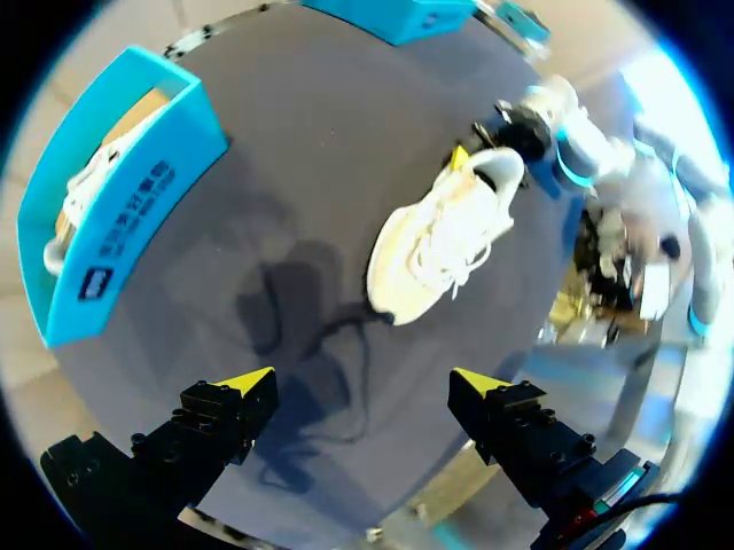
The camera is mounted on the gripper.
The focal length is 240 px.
What's the depth to the shoe located at (442, 235), in centimeters? Leave out the unit.

24.7

What depth would a depth sensor at the camera report for point (554, 196), in centimeters? Leave out the unit.

43.9

Looking at this photo, is point (188, 314) or point (346, 91) farther from where the picture was taken?

point (346, 91)

Please tell me the depth of point (379, 367) as seen from the camera. (Unit: centimeters) Leave out the unit.

32.3

What is the distance between the camera and point (227, 347), in centimeters? Leave out the unit.

27.0

Tell me the distance from the viewpoint to point (276, 105). (Unit: centimeters) Leave out the unit.

28.1

Let me know whether point (330, 383) is farther from the camera than 70 centimeters.

no

